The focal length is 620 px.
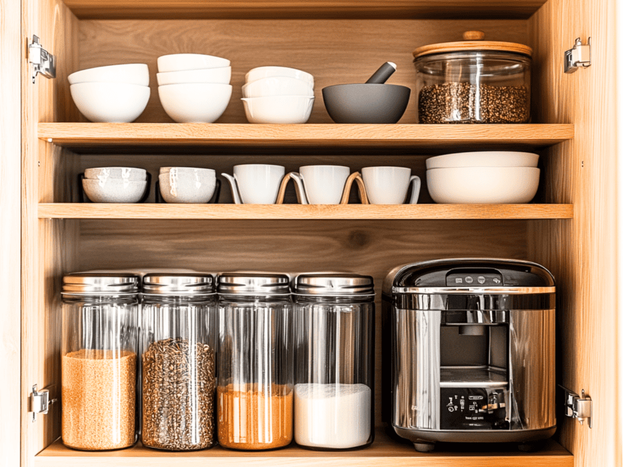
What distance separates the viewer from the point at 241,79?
149cm

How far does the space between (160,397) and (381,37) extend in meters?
0.96

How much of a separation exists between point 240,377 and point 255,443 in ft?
0.42

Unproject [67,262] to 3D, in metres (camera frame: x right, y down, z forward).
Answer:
(-0.55, 0.06, 1.39)

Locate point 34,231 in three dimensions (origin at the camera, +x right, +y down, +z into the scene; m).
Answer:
(-0.53, 0.00, 1.18)

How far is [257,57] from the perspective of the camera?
1.49m

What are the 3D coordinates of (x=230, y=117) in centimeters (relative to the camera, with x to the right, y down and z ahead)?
(-19, -28, 149)

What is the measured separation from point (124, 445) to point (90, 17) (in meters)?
0.97

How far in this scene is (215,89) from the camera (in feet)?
4.04

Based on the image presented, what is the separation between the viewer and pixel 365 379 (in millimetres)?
1237

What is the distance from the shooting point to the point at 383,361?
1354mm

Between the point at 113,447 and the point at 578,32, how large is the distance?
1180mm

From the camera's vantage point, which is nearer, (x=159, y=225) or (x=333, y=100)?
(x=333, y=100)

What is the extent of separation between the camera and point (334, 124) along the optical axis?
118cm

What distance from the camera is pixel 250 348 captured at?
122 cm

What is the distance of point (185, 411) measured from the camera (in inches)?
46.8

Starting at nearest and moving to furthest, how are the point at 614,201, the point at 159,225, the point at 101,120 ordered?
1. the point at 614,201
2. the point at 101,120
3. the point at 159,225

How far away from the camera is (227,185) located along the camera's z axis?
4.92 ft

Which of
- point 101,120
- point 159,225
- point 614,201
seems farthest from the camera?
point 159,225

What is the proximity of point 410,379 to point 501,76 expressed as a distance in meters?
0.63

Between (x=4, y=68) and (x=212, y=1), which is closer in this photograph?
(x=4, y=68)

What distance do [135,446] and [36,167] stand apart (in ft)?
1.89

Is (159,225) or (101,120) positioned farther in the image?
(159,225)
